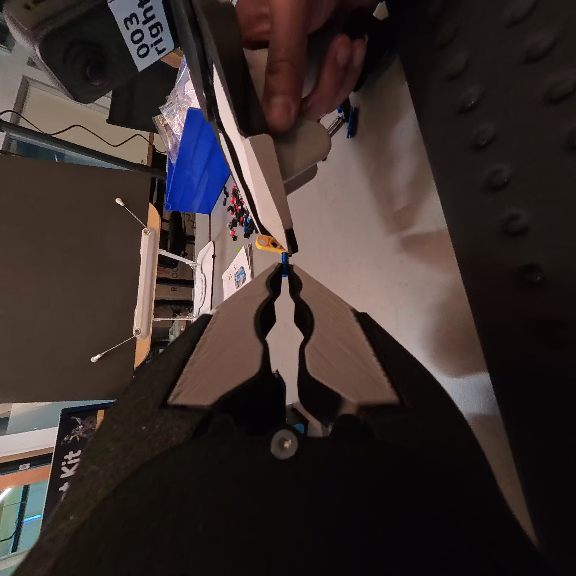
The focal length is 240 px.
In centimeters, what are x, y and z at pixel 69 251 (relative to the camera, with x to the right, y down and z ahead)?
(-40.6, -6.7, 44.8)

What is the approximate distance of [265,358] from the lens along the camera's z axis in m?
0.075

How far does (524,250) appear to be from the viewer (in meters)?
0.093

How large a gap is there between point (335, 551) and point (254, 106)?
159 mm

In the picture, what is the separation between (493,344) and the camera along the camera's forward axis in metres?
0.102

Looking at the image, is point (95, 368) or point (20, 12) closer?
point (20, 12)

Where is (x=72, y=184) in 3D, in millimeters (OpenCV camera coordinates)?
(-413, -198, 463)

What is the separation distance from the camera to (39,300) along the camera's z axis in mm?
431

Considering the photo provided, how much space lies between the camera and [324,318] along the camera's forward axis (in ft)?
0.301

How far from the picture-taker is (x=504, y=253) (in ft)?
0.325

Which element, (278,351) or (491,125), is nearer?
(491,125)

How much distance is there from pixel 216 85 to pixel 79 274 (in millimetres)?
478

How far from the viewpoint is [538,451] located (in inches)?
3.49

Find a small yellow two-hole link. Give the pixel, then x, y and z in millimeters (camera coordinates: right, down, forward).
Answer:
(268, 243), at (-12, -28, 149)

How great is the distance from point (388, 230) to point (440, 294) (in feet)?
0.185

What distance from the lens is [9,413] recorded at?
9.928ft

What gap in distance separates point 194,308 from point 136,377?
0.617m

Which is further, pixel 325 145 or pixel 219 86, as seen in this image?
pixel 325 145

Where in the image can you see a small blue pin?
(284,265)

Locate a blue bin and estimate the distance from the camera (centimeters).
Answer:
[196,162], 44.5 centimeters
